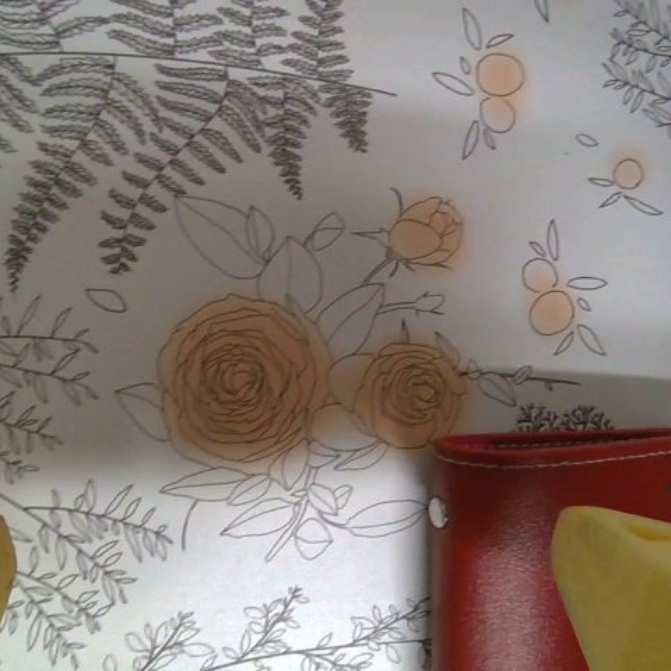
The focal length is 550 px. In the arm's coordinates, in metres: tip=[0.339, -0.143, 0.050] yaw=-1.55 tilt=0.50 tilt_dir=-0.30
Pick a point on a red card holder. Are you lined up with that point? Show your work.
Red card holder: at (501, 485)
Where the gripper would land: (256, 485)
Gap right in the image ≈ 0.049 m
Gap up in the image ≈ 0.002 m
Image right, in the arm's axes = (cos(yaw), sin(yaw)) = (cos(-1.55), sin(-1.55)) = (0.021, -1.000)
Image up, in the arm's axes = (-sin(yaw), cos(yaw)) = (1.000, 0.021)
Move = gap right · image right + gap up · image up = 0.049 · (0.021, -1.000) + 0.002 · (1.000, 0.021) = (0.003, -0.049) m
Goal = tip + move = (0.339, -0.143) + (0.003, -0.049) = (0.342, -0.192) m
Distance to move = √(0.003² + (-0.049)²) = 0.049 m
Lined up (within 0.02 m)? 0.049 ≥ 0.02, so no
